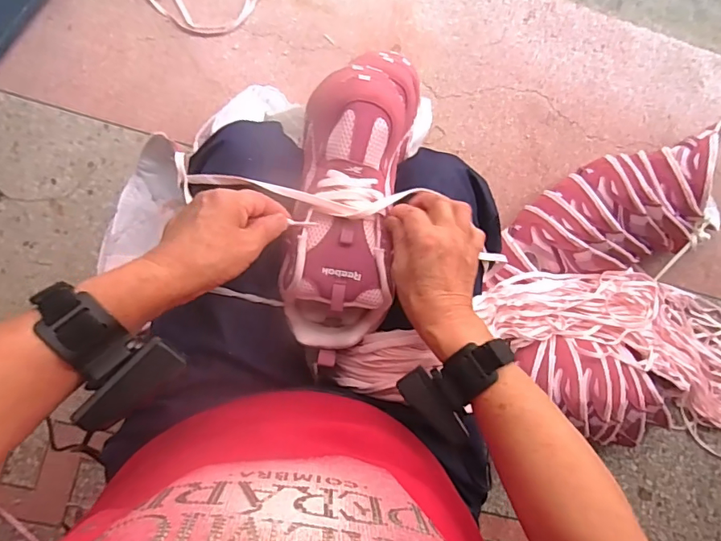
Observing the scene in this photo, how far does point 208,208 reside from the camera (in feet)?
1.177

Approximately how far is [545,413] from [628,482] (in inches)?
33.96

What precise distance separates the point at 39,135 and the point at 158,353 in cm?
78.7

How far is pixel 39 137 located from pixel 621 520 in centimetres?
104.0

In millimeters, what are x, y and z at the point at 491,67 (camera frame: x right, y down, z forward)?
(272, -421, 980)

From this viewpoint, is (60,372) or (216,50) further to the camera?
(216,50)

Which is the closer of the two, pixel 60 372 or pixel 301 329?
pixel 60 372

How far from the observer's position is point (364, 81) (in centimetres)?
44.3

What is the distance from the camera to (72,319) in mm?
305

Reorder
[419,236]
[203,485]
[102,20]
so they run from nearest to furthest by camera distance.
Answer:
[203,485] < [419,236] < [102,20]

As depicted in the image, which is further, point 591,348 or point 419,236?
point 591,348

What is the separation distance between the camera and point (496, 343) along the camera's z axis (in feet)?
1.181

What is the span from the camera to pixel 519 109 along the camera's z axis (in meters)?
0.981

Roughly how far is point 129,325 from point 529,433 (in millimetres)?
281

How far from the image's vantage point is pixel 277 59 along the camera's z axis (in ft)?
3.124

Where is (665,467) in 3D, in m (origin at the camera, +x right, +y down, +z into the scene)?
(0.660, 0.426, 0.994)

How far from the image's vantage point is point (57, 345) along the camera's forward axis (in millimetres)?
301

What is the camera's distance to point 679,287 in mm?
1010

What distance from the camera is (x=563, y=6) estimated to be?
1029mm

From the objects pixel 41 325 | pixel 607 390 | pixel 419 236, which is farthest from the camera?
pixel 607 390

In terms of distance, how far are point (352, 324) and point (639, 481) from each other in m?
0.880

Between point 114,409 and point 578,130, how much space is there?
991 mm

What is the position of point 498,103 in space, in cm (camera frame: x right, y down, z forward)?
(28.6, -34.4, 97.5)
